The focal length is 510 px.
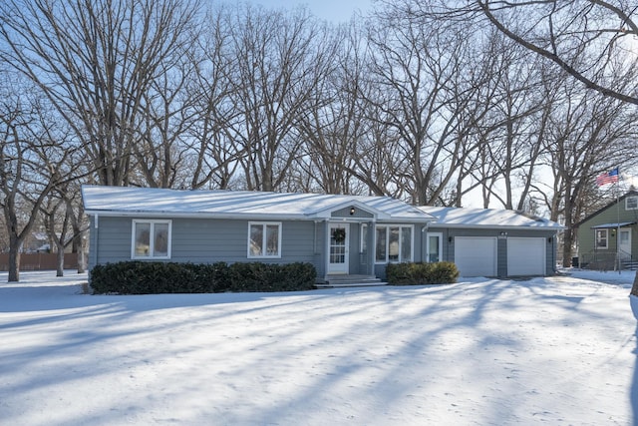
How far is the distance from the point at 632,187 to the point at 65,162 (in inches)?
1415

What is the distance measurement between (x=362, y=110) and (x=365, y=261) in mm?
12902

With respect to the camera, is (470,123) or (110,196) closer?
(110,196)

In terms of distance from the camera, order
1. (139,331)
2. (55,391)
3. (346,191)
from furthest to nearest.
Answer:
1. (346,191)
2. (139,331)
3. (55,391)

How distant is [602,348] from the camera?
24.5ft

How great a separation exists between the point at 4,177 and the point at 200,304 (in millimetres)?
15525

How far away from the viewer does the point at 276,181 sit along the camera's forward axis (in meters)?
31.0

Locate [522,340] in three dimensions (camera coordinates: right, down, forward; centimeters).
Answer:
(314, 196, 786)

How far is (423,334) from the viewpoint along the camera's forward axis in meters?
8.05

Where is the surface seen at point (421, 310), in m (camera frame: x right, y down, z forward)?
(2.14, 2.05, 10.73)

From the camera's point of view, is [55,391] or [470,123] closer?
[55,391]

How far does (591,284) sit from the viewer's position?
1969 cm

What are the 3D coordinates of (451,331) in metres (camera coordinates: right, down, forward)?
(2.17, 1.95, 8.41)

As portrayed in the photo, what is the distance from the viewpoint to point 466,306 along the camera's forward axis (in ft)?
38.0

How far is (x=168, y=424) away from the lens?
13.2ft

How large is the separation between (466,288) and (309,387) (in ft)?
39.2

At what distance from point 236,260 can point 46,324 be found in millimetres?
7885

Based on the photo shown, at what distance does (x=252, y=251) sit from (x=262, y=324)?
7.66 meters

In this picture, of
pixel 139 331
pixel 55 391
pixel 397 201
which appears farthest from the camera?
pixel 397 201

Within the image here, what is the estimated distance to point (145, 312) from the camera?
966 centimetres

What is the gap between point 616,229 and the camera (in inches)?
1347

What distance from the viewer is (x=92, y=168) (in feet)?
84.7
